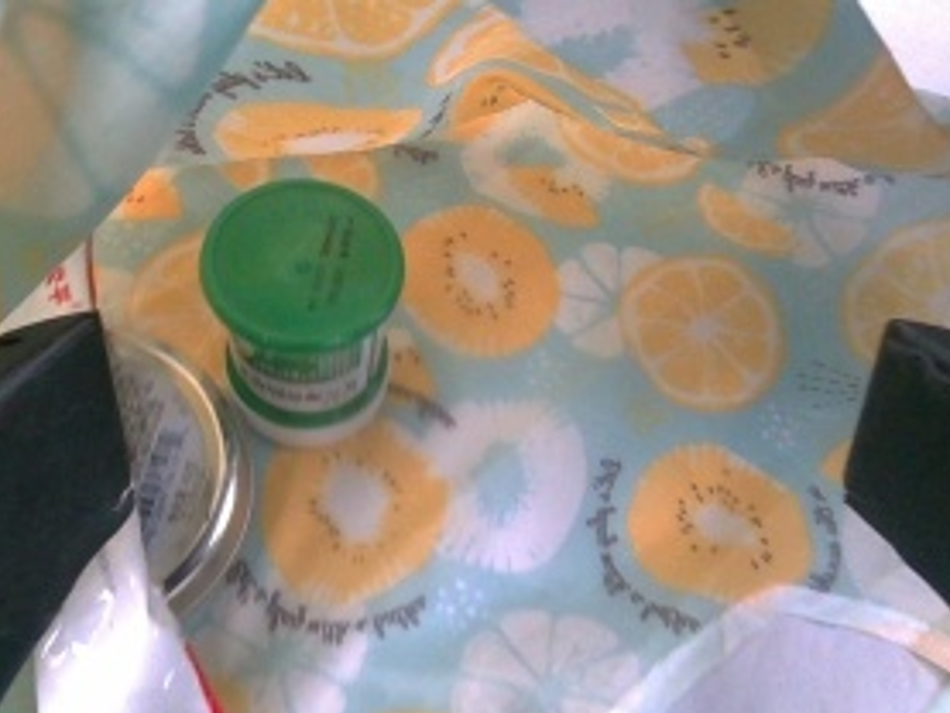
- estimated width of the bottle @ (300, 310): 0.035 metres
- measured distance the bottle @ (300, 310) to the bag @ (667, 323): 0.114 metres
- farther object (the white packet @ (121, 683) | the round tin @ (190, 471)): the round tin
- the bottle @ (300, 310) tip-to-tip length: 0.062 metres
